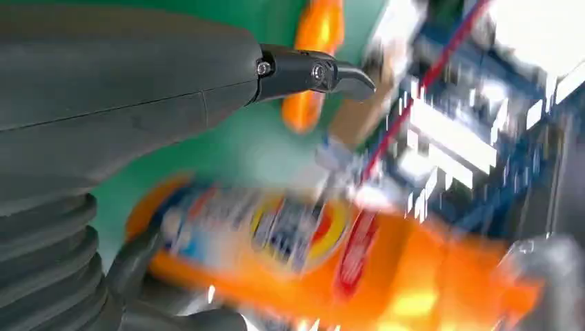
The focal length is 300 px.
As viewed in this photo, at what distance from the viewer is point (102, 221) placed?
40.7 centimetres

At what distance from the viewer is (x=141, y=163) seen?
0.400 m

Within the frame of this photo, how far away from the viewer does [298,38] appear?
481 mm
